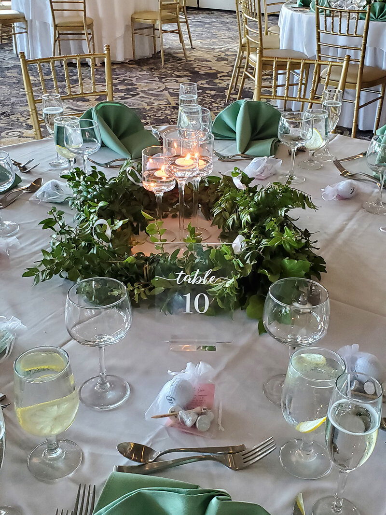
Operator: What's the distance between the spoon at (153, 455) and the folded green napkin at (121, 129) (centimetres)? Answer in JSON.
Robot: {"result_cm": 96.6}
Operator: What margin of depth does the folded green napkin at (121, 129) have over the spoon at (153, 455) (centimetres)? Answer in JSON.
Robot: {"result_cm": 80.7}
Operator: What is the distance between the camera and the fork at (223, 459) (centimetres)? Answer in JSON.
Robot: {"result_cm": 90.3}
